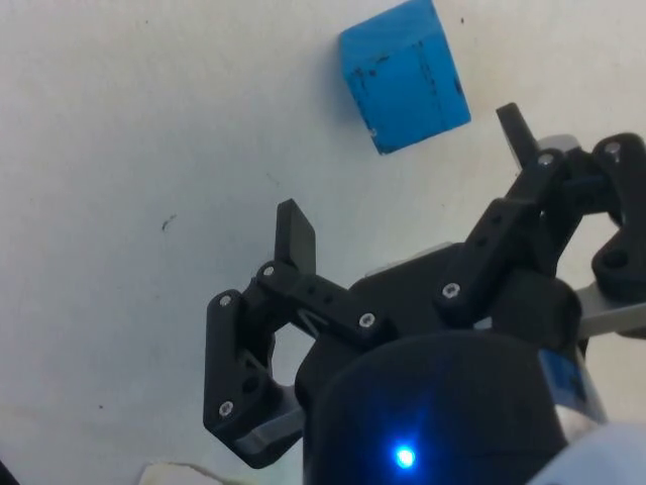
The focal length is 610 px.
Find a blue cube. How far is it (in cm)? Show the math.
Location: (406, 74)
Edges: (351, 95), (451, 56)
Span in pixels = √((451 − 351)² + (95 − 56)²) = 107 px
Real span ≈ 4.9 cm
Depth = focal length × real span ÷ span in pixels = 610 × 4.9 ÷ 107 = 27.9 cm
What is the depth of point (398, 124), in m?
0.303
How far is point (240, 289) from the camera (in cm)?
44.2
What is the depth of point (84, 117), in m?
0.357
